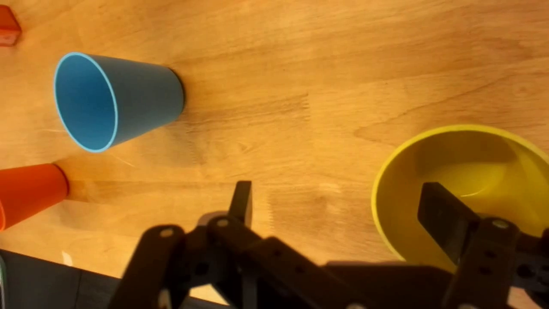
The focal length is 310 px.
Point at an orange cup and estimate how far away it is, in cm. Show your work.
Position in the image: (34, 191)
Endpoints: (28, 166), (35, 214)
Size in the image = √((35 − 28)² + (214 − 166)²) = 49 px
True size ≈ 6.4 cm
Depth = focal length × true size ÷ size in the image = 310 × 6.4 ÷ 49 = 40.5 cm
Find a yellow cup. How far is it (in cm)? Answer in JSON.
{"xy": [465, 160], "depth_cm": 20.5}
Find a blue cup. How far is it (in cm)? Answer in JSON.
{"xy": [144, 96], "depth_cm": 25.4}
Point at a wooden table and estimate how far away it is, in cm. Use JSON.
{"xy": [266, 64], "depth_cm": 25.7}
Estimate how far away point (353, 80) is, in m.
0.228
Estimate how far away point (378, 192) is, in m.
0.158
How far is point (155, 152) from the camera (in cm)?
34.5
